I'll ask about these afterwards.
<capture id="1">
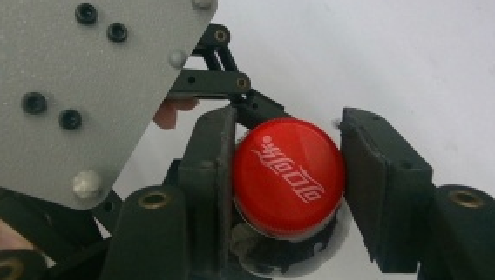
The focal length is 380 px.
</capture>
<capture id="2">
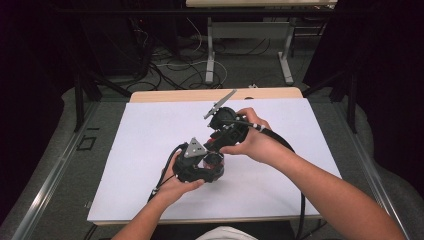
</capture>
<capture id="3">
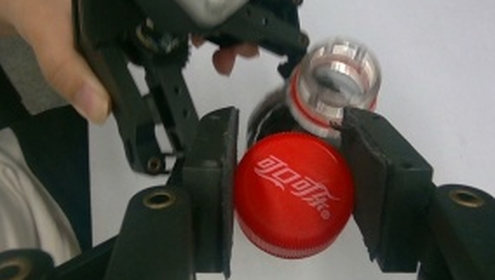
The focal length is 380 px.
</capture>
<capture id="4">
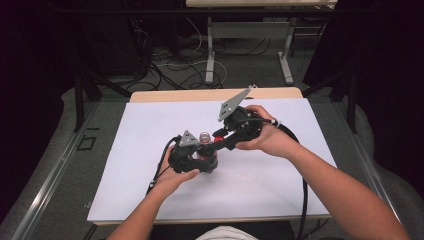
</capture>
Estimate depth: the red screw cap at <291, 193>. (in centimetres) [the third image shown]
8.9
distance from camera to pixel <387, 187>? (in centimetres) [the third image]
7.5
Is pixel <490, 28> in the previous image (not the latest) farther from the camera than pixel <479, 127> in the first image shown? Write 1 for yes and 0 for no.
1
